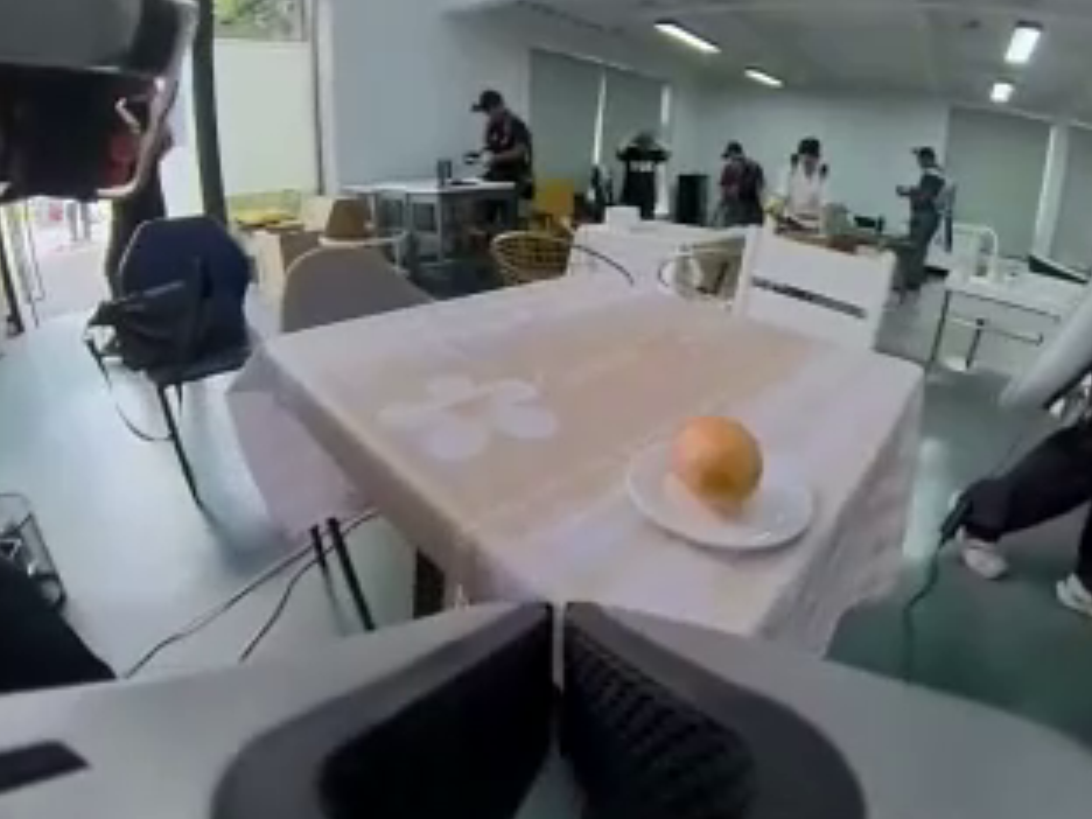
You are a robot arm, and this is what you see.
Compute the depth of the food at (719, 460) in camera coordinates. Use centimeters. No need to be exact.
About 38 centimeters
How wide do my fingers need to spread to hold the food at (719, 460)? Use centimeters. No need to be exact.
About 7 centimeters
